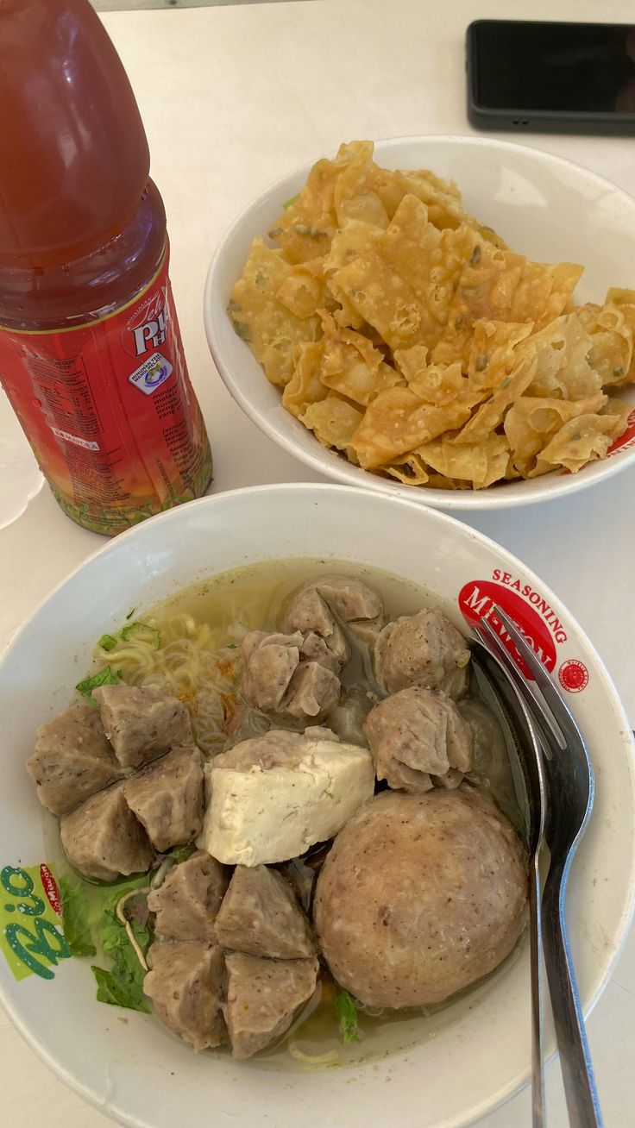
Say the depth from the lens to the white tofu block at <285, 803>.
approximately 33.9 centimeters
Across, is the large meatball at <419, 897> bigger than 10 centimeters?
no
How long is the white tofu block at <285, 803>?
approximately 5.4 centimeters
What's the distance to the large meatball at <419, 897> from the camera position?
approximately 32.1 centimeters
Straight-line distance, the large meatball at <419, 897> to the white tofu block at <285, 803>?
approximately 4.7 centimeters
